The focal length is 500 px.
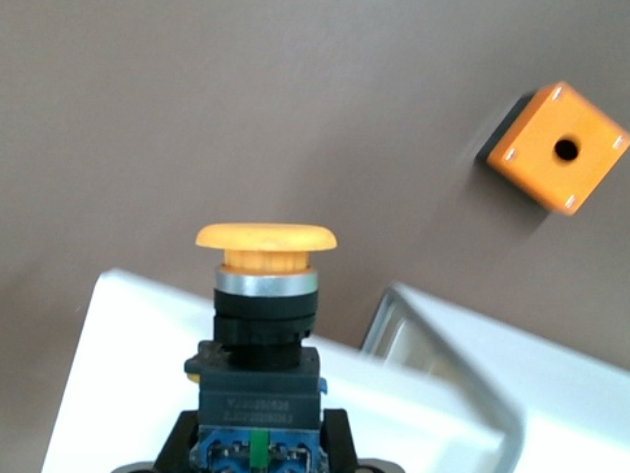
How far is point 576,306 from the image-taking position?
49.7 cm

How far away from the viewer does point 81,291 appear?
1.558 feet

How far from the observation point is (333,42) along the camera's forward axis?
449mm

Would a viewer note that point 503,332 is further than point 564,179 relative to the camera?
Yes

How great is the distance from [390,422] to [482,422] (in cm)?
4.7

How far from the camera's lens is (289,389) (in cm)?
13.5

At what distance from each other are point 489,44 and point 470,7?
36 mm

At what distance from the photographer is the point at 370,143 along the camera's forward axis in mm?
464

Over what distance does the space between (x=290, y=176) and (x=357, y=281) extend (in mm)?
119

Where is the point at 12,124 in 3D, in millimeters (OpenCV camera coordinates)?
(-276, -103, 448)

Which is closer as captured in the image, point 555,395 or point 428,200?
point 555,395

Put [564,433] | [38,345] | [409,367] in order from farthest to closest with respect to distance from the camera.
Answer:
[38,345] → [409,367] → [564,433]

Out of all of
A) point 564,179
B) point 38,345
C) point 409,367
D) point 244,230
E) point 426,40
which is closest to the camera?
point 244,230

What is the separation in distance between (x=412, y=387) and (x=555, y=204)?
239 mm

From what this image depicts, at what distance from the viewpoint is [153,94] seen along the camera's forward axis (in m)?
0.45

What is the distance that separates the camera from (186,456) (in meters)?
0.13

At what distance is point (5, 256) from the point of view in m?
0.47

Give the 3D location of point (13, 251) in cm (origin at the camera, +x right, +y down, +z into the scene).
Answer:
(-28.8, 1.4, 46.6)

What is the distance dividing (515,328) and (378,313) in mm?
138

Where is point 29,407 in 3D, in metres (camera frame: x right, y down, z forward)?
(-0.291, 0.174, 0.492)

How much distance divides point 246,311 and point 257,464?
42 mm

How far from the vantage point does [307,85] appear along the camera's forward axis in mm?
454

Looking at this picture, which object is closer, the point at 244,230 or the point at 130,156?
the point at 244,230
